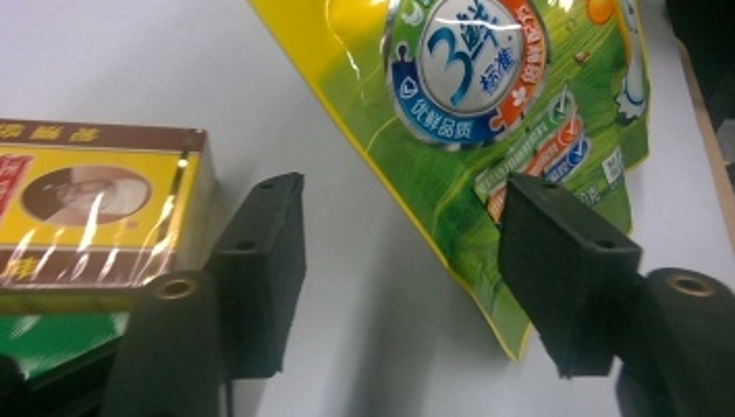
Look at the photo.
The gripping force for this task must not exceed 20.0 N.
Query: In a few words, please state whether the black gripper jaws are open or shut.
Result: Open, with a gap between
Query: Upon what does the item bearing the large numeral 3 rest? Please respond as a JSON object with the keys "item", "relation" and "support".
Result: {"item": "green and yellow packet", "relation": "on", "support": "white surface"}
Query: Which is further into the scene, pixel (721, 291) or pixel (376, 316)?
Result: My answer is pixel (376, 316).
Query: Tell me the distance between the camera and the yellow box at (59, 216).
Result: That's 121 mm.
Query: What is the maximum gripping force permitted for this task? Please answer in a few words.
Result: 20.0 N
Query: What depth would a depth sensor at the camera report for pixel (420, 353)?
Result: About 134 mm from the camera.
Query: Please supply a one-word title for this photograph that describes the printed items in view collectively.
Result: Packaging
